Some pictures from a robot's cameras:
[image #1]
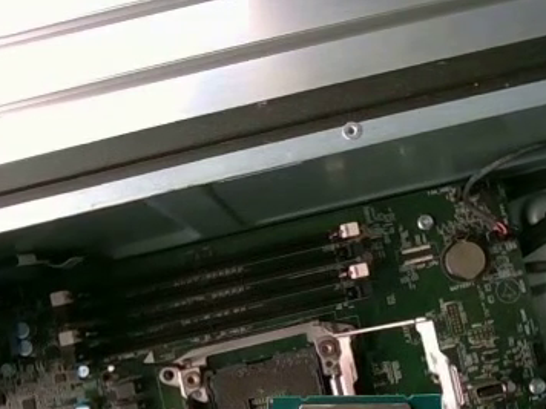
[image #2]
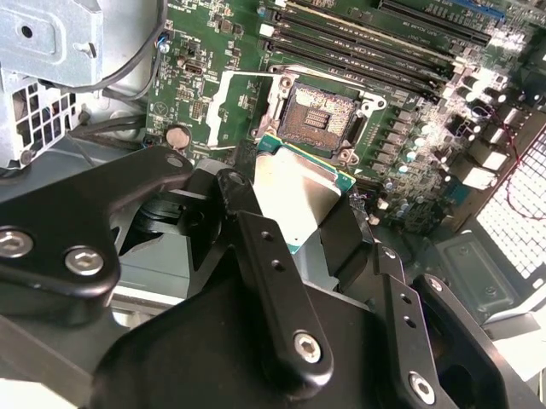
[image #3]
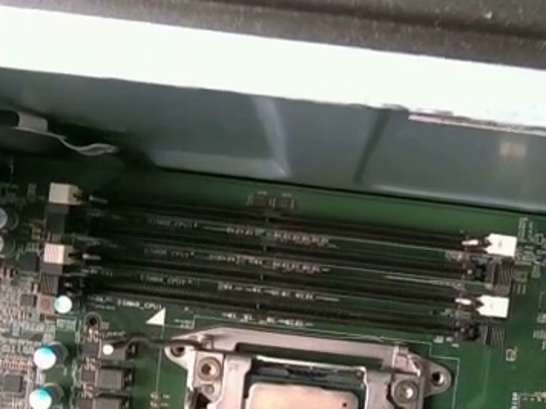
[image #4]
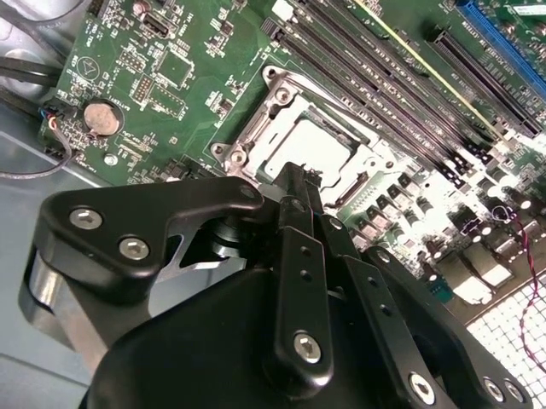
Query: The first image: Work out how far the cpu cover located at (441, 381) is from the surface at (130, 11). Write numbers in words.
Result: Twenty-six centimetres
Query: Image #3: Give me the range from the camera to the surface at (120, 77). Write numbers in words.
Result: Seven centimetres
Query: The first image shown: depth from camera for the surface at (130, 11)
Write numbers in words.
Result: Thirty-five centimetres
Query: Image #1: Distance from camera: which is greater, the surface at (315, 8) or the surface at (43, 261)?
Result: The surface at (315, 8)
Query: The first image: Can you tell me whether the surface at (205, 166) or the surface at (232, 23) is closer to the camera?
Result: The surface at (205, 166)
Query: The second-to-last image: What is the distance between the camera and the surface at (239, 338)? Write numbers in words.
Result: Twenty-one centimetres
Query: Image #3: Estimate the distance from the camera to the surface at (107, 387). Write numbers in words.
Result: Twenty-one centimetres
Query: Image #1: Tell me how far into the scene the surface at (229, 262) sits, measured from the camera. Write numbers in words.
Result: Thirty-one centimetres
